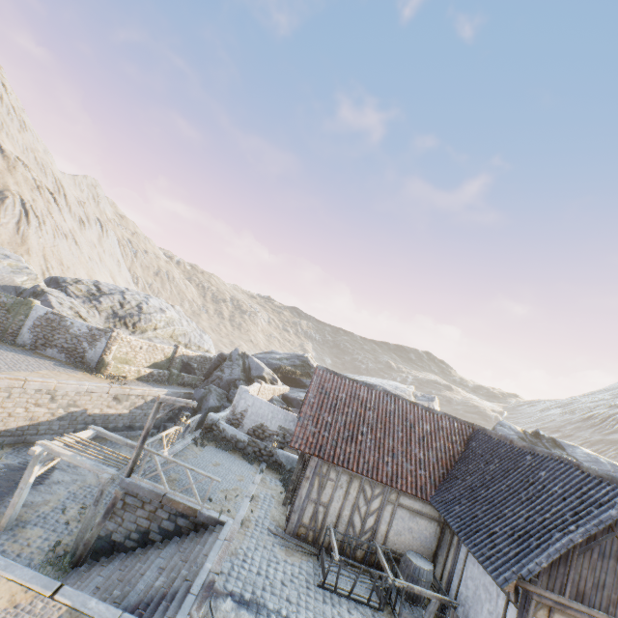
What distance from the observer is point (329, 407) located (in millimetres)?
13172

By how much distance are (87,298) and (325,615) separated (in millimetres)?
31596

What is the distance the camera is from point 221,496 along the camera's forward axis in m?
12.1

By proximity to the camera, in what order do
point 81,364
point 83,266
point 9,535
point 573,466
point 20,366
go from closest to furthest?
point 573,466 < point 9,535 < point 20,366 < point 81,364 < point 83,266

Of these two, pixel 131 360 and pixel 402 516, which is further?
pixel 131 360

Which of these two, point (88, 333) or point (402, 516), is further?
point (88, 333)

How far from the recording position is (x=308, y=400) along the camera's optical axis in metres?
13.2

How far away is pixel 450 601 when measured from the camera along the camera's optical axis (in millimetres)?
8984

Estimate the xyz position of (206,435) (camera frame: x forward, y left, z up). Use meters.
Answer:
(17.61, 5.86, -7.24)

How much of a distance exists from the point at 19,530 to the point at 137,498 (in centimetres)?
476

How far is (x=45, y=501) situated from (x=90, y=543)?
4.39 m

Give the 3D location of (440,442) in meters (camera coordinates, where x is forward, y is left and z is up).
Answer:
(13.11, -5.59, -5.67)

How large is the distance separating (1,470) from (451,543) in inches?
743

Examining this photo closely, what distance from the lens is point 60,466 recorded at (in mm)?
15695

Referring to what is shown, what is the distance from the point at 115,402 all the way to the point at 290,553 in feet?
52.8

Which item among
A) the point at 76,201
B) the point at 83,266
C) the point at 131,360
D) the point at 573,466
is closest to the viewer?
the point at 573,466

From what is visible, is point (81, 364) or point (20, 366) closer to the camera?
point (20, 366)

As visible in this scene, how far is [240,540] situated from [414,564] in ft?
18.6

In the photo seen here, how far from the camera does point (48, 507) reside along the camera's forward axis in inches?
505

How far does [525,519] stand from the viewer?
8109 mm

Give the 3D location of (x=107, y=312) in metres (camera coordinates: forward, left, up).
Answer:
(29.53, 19.24, -0.32)

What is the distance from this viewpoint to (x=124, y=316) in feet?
97.9

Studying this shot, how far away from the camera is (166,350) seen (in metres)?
26.9
